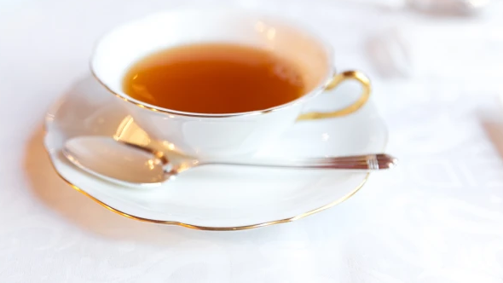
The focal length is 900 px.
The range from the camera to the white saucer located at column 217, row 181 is 357 mm.
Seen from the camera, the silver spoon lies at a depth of 361 mm.
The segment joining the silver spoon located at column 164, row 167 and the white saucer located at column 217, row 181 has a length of 22 mm.
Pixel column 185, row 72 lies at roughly 415 mm from the camera.
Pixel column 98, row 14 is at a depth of 529 mm.
